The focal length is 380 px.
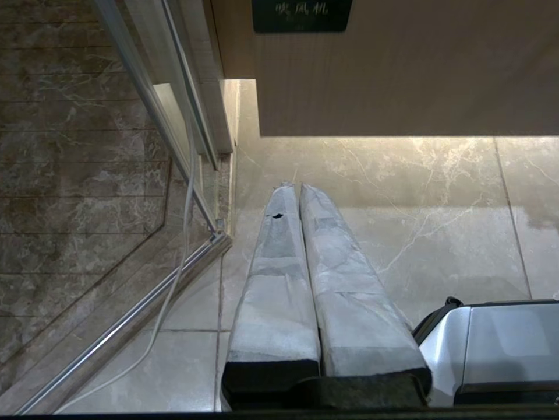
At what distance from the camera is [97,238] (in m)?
0.71

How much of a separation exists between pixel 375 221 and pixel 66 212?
63.2 centimetres

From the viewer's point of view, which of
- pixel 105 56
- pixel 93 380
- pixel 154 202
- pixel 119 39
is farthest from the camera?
pixel 105 56

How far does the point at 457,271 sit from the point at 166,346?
573 mm

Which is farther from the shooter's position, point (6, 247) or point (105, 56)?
point (105, 56)

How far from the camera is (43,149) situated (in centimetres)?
78.9

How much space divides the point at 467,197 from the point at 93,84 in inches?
34.44

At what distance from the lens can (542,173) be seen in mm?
815

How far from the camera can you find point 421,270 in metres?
0.73

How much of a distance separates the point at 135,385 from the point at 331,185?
0.54m

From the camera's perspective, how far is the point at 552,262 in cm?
74.4

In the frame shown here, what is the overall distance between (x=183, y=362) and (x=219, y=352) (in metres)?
0.07

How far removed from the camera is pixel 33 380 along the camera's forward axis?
616 millimetres

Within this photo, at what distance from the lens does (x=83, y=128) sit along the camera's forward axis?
813mm

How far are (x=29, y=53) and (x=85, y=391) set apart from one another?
79.7 centimetres

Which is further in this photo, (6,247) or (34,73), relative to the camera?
(34,73)

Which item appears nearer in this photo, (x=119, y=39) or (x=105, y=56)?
(x=119, y=39)

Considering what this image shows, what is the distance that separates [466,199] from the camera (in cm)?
79.2

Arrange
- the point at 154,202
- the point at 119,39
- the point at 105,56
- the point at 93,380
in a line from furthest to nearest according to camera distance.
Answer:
1. the point at 105,56
2. the point at 154,202
3. the point at 93,380
4. the point at 119,39

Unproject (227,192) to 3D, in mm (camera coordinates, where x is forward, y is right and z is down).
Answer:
(759, -110, -35)

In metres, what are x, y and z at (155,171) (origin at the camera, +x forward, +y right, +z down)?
(0.785, -0.271, -0.080)

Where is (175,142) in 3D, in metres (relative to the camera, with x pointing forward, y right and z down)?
(0.410, -0.118, -0.074)

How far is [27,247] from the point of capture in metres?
0.70
